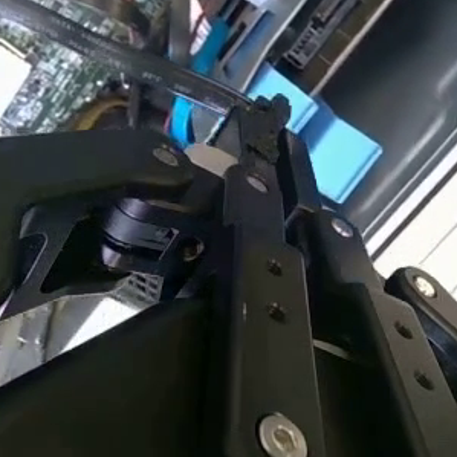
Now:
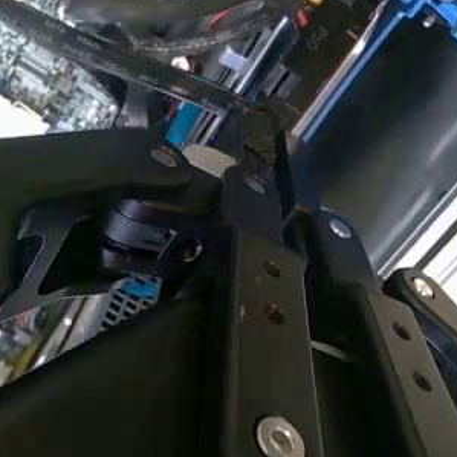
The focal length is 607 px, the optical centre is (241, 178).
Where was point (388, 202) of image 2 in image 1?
[399, 129]
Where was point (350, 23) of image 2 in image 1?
out of view
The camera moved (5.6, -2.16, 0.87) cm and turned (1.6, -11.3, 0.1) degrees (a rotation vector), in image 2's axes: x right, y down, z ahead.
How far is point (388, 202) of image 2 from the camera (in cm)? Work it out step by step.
In image 1: (399, 129)
Lens distortion: small
Without the rotation = (399, 129) rotated by (-1.6, 11.3, -0.1) degrees = (535, 143)
Disparity in x = 535 - 388 = 147 px
Pixels from centre = 535 - 241 = 294 px
Depth = (focal length * move right - pixels from centre * move ahead) / disparity = (607 * 5.6 - 294 * 0.87) / 147 = (3399.2 - 255.78) / 147 = 3143.42 / 147 = 21.4 cm
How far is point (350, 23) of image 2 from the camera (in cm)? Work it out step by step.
In image 1: out of view, so can't triangulate
Depth by eye ≈ 16.7 cm
